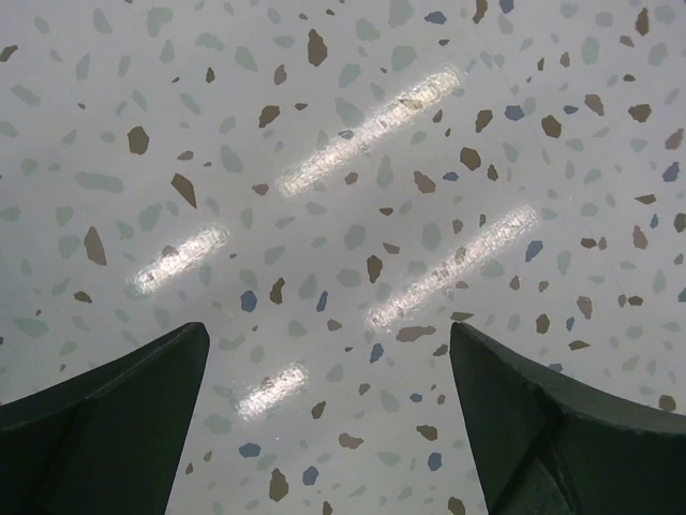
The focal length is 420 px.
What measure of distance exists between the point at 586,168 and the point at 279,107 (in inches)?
9.61

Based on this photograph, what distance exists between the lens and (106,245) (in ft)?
0.951

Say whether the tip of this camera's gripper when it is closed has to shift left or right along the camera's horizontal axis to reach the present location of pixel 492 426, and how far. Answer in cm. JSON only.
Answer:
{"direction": "right", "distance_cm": 4.4}

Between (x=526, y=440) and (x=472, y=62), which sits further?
(x=472, y=62)

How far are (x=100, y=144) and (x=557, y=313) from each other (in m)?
0.366

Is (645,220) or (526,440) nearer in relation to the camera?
(526,440)

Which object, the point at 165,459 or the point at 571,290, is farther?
the point at 571,290

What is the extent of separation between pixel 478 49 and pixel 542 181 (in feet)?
0.367

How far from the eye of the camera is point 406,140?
1.017 ft

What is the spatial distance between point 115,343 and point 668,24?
19.22 inches

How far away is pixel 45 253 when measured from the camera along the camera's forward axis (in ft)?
0.936

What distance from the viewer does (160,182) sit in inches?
11.44

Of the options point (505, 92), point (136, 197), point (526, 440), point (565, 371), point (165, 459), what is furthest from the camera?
point (565, 371)

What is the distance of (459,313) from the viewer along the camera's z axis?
32.7 centimetres

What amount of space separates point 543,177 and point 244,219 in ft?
0.761

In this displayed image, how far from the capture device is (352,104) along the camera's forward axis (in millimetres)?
303

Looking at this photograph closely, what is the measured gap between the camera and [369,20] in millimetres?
299

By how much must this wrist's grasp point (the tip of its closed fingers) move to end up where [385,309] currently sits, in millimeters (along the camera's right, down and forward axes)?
(35, 13, 171)

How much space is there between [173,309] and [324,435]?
148 millimetres

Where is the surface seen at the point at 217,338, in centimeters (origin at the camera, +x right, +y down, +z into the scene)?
(-9.7, 5.7, 30.5)

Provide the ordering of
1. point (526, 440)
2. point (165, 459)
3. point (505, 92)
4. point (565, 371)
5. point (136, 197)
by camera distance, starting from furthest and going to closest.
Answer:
point (565, 371)
point (505, 92)
point (136, 197)
point (165, 459)
point (526, 440)

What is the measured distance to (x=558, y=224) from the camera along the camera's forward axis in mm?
331

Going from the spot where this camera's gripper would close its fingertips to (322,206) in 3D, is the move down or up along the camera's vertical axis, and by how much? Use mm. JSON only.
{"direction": "up", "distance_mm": 64}

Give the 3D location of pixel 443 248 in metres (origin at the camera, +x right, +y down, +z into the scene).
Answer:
(0.072, -0.010, 0.321)

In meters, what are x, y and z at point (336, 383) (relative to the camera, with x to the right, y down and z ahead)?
(-0.011, 0.094, 0.319)

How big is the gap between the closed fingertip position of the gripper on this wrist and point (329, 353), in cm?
17.5

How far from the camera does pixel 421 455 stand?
33.3 cm
